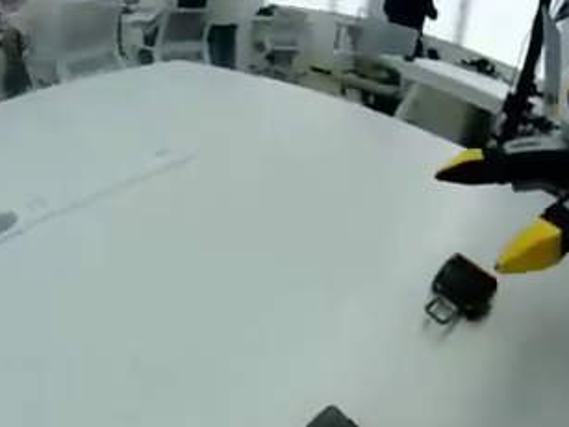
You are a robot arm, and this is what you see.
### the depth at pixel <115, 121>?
Somewhere near 56.2 cm.

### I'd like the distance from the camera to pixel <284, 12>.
447.5 cm or so.

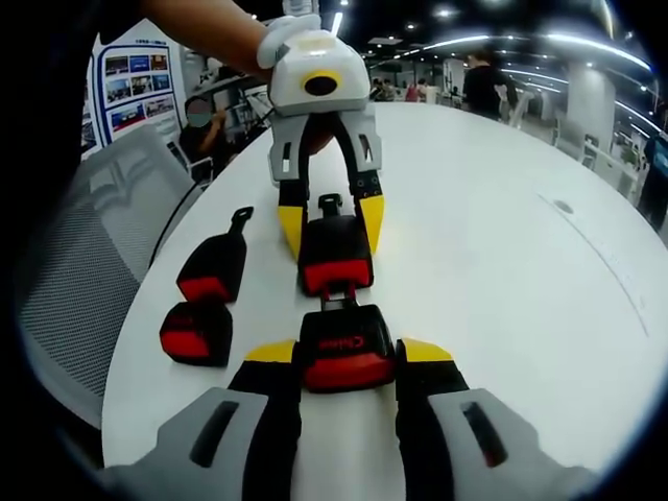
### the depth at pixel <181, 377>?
Somewhere near 10.8 cm.

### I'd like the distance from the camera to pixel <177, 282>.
13.6 cm or so.

